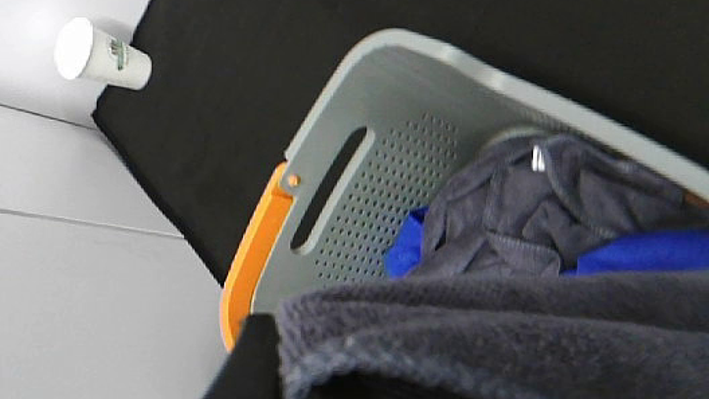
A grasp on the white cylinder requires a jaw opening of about eight centimetres.
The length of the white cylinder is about fourteen centimetres.
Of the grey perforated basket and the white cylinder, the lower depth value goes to the grey perforated basket.
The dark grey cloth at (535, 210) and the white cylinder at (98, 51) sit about seventy centimetres from each other.
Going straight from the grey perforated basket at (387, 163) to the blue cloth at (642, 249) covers eighteen centimetres.
